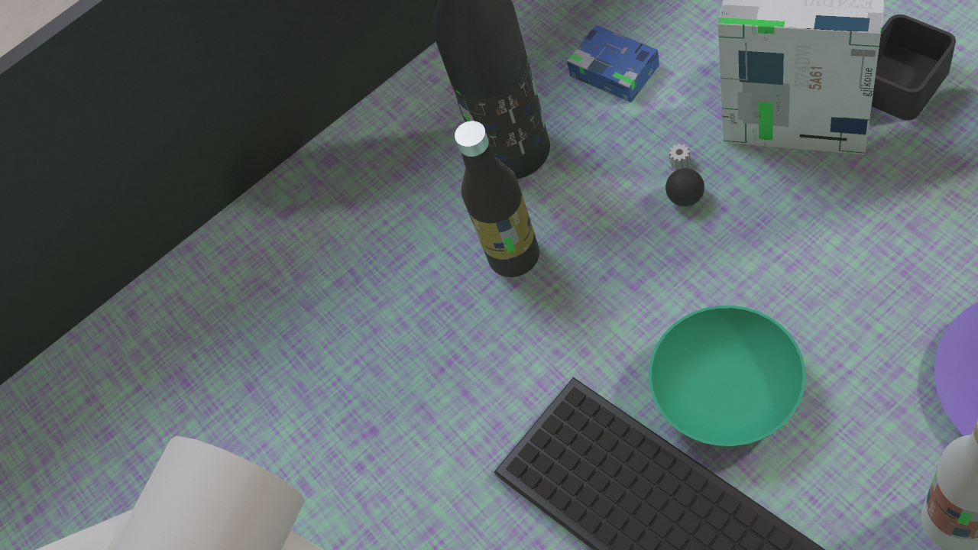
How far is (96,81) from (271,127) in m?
0.252

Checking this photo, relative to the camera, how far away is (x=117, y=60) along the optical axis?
1.196 m

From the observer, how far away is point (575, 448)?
1170 mm

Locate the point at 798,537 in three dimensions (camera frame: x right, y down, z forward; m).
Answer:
(0.289, 0.245, 1.085)

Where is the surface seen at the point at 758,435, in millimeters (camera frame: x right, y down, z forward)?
(262, 156, 1132)

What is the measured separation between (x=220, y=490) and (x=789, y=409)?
0.600 metres

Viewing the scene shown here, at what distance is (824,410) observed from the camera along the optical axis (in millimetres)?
1155

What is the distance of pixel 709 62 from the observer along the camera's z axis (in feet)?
4.580

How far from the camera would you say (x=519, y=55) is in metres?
1.216

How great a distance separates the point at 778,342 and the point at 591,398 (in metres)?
0.197

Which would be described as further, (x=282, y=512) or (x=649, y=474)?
(x=649, y=474)

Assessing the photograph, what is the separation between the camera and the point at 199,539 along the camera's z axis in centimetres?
74.4

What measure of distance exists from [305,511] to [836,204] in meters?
0.659

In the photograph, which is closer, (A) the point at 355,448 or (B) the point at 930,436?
(B) the point at 930,436

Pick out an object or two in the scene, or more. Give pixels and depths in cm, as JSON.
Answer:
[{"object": "bottle", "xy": [496, 205], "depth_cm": 118.2}, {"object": "ball", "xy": [684, 187], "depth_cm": 126.9}]

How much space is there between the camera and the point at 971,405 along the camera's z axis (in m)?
1.118

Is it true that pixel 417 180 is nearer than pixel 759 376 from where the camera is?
No

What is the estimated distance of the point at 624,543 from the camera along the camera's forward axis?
1112 millimetres
